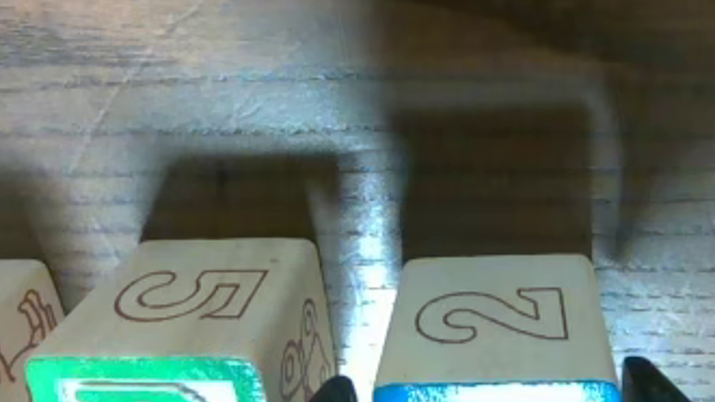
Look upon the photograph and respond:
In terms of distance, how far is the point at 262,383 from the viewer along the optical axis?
0.09 meters

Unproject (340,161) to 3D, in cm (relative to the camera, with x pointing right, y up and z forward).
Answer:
(-0.2, 0.6, 10.7)

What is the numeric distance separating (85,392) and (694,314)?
0.09 meters

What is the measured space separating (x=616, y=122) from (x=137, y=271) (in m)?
0.07

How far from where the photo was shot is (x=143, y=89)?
0.356 feet

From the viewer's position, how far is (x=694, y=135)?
0.311ft

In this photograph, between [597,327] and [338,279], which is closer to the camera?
[597,327]

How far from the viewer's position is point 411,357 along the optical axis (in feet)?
0.29

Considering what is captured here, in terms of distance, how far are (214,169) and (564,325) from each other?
5.7 cm

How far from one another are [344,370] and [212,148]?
0.04 m

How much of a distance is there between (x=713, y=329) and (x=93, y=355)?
0.09 metres

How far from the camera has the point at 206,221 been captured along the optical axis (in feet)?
0.38

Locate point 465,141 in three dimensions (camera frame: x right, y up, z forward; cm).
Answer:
(1.6, 0.9, 10.2)

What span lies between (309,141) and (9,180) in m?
0.05

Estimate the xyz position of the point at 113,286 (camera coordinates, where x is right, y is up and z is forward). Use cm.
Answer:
(-3.4, -1.2, 10.8)

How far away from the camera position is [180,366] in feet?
0.30

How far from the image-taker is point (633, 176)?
0.10 meters

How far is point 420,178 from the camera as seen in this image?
4.17 inches

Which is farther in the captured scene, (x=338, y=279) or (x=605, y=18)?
(x=338, y=279)

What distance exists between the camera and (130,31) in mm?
105

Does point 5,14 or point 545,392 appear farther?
point 5,14
